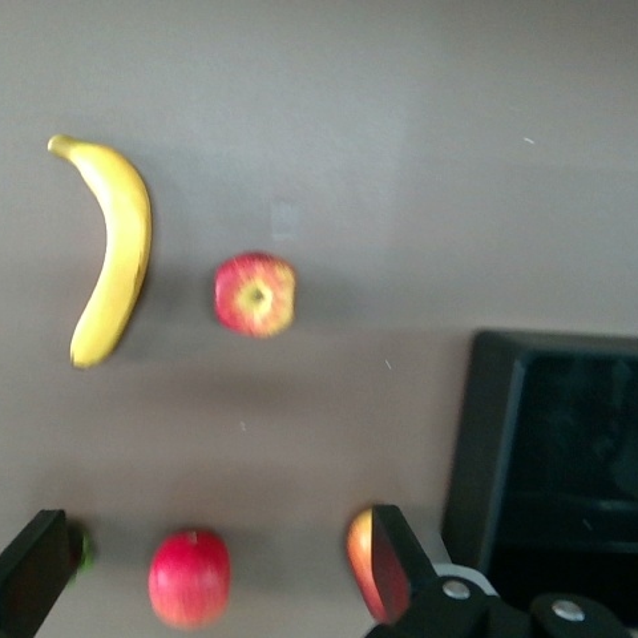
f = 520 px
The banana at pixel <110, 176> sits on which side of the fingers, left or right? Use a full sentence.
From the hand's current position, the banana at pixel <110, 176> is to the left.
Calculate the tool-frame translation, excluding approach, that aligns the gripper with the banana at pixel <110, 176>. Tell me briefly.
Move the gripper 10.4 centimetres left and 15.8 centimetres up.
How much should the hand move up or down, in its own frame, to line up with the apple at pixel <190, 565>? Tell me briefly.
Move 17.6 centimetres down.
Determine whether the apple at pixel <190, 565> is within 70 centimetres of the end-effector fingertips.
Yes
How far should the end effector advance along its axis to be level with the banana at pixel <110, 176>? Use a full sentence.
The banana at pixel <110, 176> lies ahead of the gripper tips, along the gripper axis, by 25.5 centimetres.
